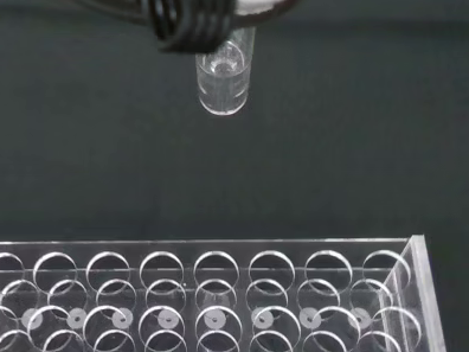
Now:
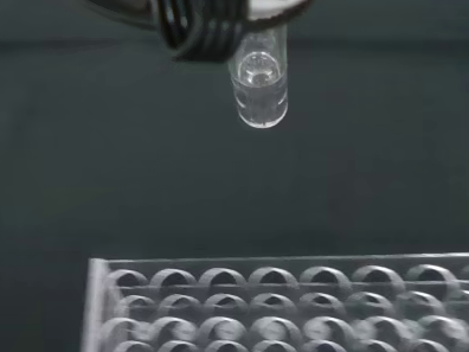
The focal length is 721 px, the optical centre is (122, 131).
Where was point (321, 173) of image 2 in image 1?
[149, 155]
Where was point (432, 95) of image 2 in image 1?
[270, 77]
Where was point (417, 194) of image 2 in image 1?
[241, 179]
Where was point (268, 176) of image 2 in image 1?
[95, 156]
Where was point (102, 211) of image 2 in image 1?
out of view
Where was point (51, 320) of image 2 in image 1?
out of view
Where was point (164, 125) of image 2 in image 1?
out of view
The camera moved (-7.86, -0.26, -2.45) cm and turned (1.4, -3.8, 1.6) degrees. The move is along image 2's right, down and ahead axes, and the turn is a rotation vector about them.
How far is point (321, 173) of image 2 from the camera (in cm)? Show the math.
Match in image 1: (149, 155)
Lens distortion: small
Without the rotation = (149, 155) rotated by (-1.4, 3.8, -1.6) degrees = (198, 171)
Parallax in x = 198 − 321 = -123 px
Pixels from centre = 198 − 122 = 76 px
Depth = (focal length × move right − pixels from centre × move ahead) ÷ parallax = (721 × (-7.86) − 76 × (-2.45)) ÷ (-123) = (-5667.06 − (-186.2)) ÷ (-123) = -5480.86 ÷ (-123) = 44.6 cm
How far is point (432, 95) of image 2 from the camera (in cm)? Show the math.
Match in image 1: (270, 77)
Lens distortion: small
Without the rotation = (270, 77) rotated by (-1.4, 3.8, -1.6) degrees = (319, 89)
Parallax in x = 319 − 432 = -113 px
Pixels from centre = 319 − 122 = 197 px
Depth = (focal length × move right − pixels from centre × move ahead) ÷ parallax = (721 × (-7.86) − 197 × (-2.45)) ÷ (-113) = (-5667.06 − (-482.65)) ÷ (-113) = -5184.41 ÷ (-113) = 45.9 cm
